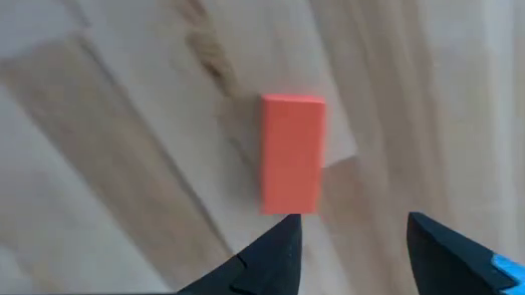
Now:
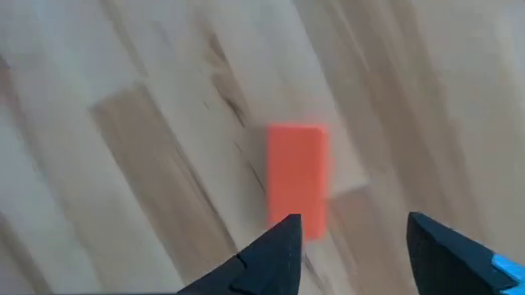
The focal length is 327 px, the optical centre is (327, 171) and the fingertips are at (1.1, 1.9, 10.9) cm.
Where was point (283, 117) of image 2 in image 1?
[275, 87]
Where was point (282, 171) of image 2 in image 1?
[280, 149]
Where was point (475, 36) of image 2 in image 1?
[467, 15]
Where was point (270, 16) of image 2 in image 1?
out of view
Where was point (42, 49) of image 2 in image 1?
out of view
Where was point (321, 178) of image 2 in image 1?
[318, 156]
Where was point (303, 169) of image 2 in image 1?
[303, 147]
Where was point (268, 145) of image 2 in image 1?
[261, 119]
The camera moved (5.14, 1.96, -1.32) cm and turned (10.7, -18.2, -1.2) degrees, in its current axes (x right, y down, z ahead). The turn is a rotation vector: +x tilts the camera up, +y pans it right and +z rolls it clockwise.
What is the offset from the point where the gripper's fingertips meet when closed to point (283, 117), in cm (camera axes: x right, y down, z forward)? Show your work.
Match in image 1: (275, 87)
Lens distortion: small
With the camera's turn undone = (275, 87) rotated by (-10.7, 18.2, 1.2) degrees = (381, 150)
Disparity in x = 381 - 283 = 98 px
Pixels from centre = 381 - 327 = 54 px
Depth = (focal length × move right - pixels from centre × move ahead) / disparity = (327 × 5.14 - 54 × (-1.32)) / 98 = (1680.78 - (-71.28)) / 98 = 1752.06 / 98 = 17.9 cm
Right of the camera = (x - centre x) × depth / focal length = (283 - 327) × 17.9 / 327 = -2.4 cm
Down from the camera = (y - centre y) × depth / focal length = (117 - 171) × 17.9 / 327 = -3.0 cm
From the fingertips = (right, down, depth) - fingertips = (-2.4, -3.0, 17.9) - (1.1, 1.9, 10.9) = (-3.5, -4.9, 7.0) cm
Is that point where the fingertips would close? no
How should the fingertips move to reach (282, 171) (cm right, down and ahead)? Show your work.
Match in image 1: (280, 149)
Lens distortion: small
With the camera's turn undone = (280, 149) rotated by (-10.7, 18.2, 1.2) degrees = (385, 211)
Disparity in x = 385 - 282 = 103 px
Pixels from centre = 385 - 327 = 58 px
Depth = (focal length × move right - pixels from centre × move ahead) / disparity = (327 × 5.14 - 58 × (-1.32)) / 103 = (1680.78 - (-76.56)) / 103 = 1757.34 / 103 = 17.1 cm
Right of the camera = (x - centre x) × depth / focal length = (282 - 327) × 17.1 / 327 = -2.4 cm
Down from the camera = (y - centre y) × depth / focal length = (171 - 171) × 17.1 / 327 = 0.0 cm
From the fingertips = (right, down, depth) - fingertips = (-2.4, 0.0, 17.1) - (1.1, 1.9, 10.9) = (-3.5, -1.9, 6.2) cm
Is that point where the fingertips would close? no
